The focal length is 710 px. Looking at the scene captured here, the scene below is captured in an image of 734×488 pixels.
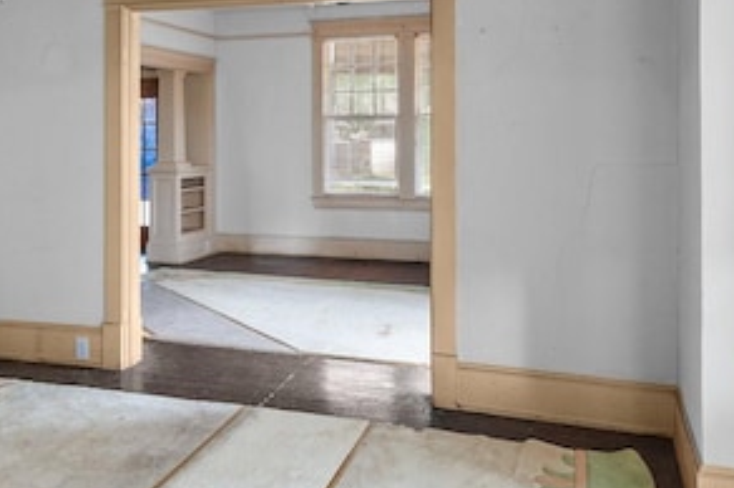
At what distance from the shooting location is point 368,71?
7692 mm

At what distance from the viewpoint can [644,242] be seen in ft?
11.0

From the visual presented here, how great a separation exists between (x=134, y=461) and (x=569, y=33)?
2.70 meters

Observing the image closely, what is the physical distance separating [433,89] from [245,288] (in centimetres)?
344

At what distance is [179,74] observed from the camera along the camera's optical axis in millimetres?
7858

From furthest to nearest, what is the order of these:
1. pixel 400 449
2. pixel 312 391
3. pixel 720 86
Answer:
1. pixel 312 391
2. pixel 400 449
3. pixel 720 86

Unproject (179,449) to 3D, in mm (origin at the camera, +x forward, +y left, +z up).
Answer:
(3220, 812, -858)

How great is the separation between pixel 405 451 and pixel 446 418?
46 cm

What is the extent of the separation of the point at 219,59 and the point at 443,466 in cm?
610

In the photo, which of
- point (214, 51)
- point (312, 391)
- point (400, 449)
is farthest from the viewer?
point (214, 51)

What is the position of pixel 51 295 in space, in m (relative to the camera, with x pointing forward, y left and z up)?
(4.31, 1.89, -0.28)

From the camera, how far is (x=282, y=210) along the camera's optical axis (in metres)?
8.06

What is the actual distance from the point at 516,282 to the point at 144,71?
18.6 feet

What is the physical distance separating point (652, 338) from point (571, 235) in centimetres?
58

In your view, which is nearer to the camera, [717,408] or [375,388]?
[717,408]

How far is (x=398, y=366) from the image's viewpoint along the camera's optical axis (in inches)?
172

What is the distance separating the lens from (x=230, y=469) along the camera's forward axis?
303 cm

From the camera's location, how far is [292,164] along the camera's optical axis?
7.96 m

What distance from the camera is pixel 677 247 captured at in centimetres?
328

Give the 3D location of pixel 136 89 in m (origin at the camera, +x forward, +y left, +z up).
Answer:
(4.17, 1.39, 0.94)

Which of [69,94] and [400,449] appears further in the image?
[69,94]

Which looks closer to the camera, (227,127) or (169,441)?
(169,441)

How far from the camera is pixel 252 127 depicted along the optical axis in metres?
8.00
